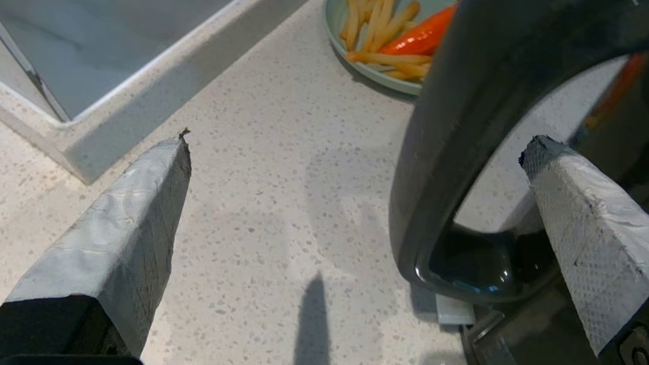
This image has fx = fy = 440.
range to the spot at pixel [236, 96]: 37.5 cm.
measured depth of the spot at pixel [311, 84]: 38.5 cm.
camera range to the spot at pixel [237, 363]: 25.5 cm.
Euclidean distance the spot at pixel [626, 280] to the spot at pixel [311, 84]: 33.1 cm.
